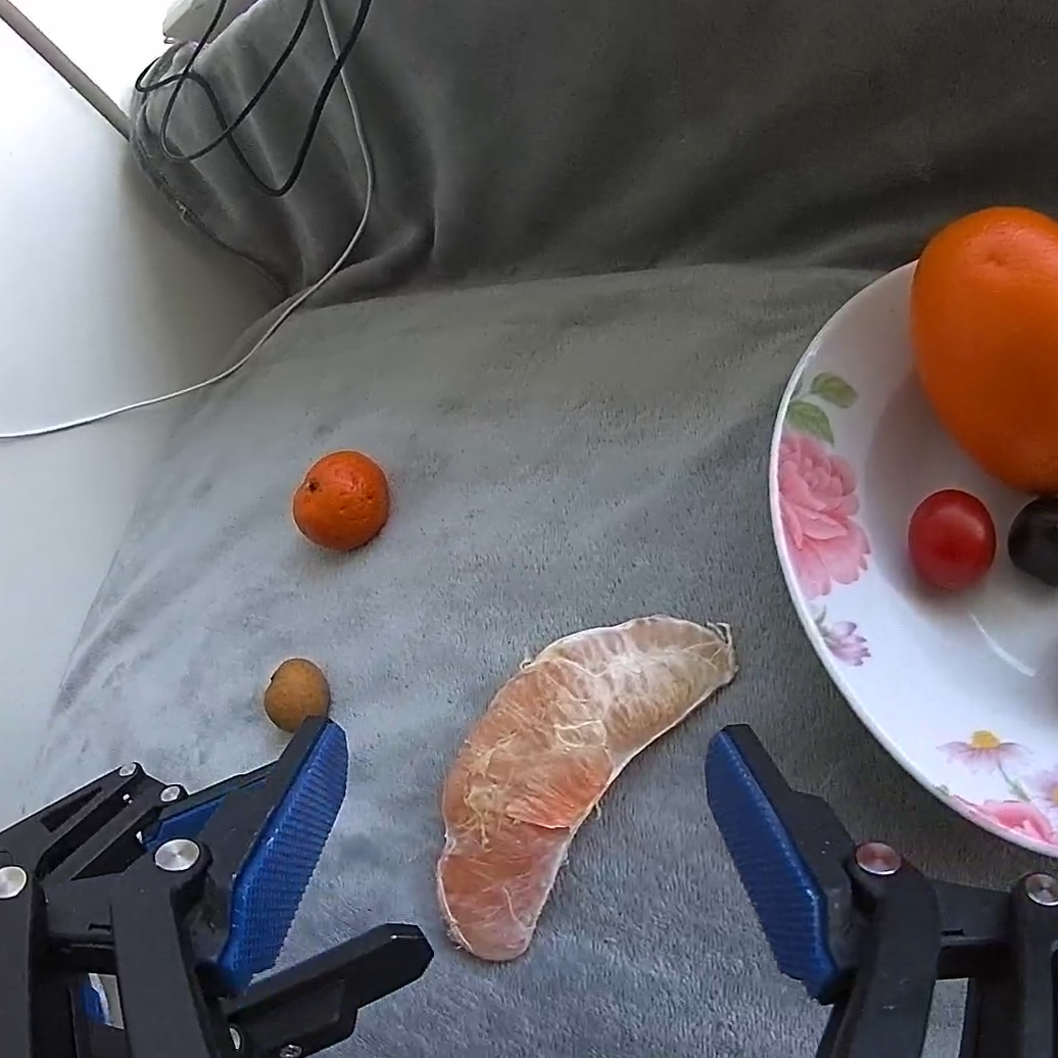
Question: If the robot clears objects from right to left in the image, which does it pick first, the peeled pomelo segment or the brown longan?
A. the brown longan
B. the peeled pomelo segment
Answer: B

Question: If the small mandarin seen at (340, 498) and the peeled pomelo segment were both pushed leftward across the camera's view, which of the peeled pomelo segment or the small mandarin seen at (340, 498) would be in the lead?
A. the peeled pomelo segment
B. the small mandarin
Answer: B

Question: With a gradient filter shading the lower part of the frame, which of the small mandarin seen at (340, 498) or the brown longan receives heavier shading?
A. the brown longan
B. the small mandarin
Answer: A

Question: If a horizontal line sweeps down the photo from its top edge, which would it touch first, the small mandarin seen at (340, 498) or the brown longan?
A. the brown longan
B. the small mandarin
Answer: B

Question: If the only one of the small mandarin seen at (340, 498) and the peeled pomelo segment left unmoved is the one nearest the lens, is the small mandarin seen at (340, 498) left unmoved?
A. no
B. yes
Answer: A

